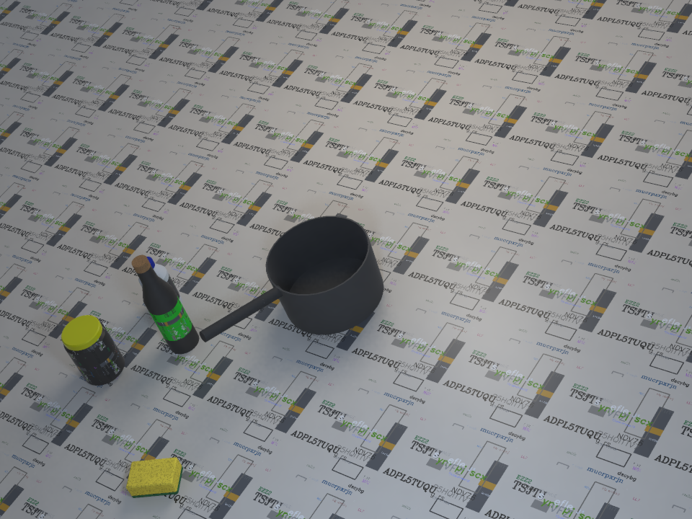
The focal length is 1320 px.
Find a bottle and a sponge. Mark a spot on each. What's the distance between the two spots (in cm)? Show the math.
Bottle: pixel (166, 308), depth ~ 242.1 cm
Sponge: pixel (154, 477), depth ~ 227.4 cm
Gap in the image plane ~ 28.6 cm
Depth gap = 242.1 - 227.4 = 14.7 cm
Straight-line distance = sqrt(gap in the image plane**2 + depth gap**2) = sqrt(28.6**2 + 14.7**2) = 32.2 cm
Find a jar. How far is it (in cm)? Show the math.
Position in the image: (92, 350)
Opposite edges: (73, 319), (112, 380)
Size in pixels = sqrt((112 - 73)**2 + (380 - 319)**2) = 72 px
Real size ~ 13.7 cm
Depth = focal length * real size / size in pixels = 1320 * 13.7 / 72 = 251.2 cm
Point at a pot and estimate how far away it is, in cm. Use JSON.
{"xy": [315, 270], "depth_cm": 255.9}
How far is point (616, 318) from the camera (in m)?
2.280
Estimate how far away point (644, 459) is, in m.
2.072
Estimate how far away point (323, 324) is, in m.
2.417
